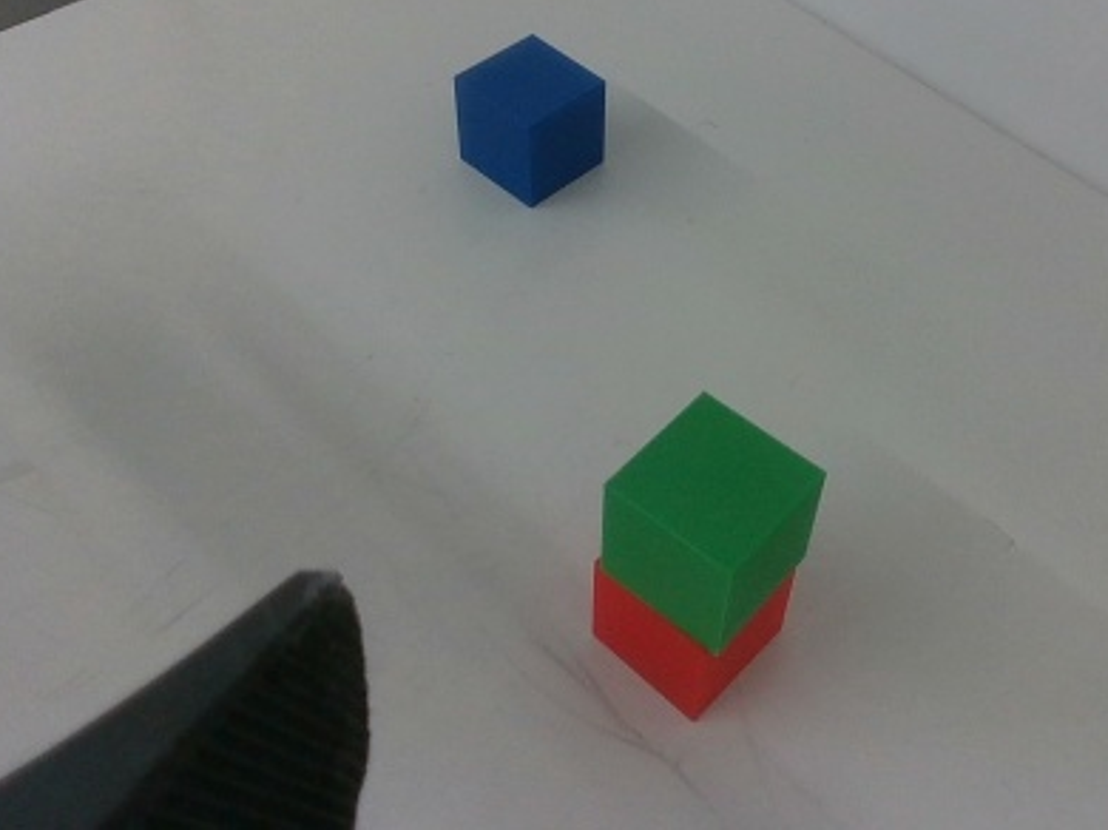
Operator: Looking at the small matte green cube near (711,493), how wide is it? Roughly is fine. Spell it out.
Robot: Six centimetres
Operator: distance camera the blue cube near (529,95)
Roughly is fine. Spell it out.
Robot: Fifty-eight centimetres
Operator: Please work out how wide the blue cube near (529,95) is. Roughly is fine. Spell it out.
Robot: Eight centimetres
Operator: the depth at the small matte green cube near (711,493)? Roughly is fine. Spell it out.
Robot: Thirty-eight centimetres
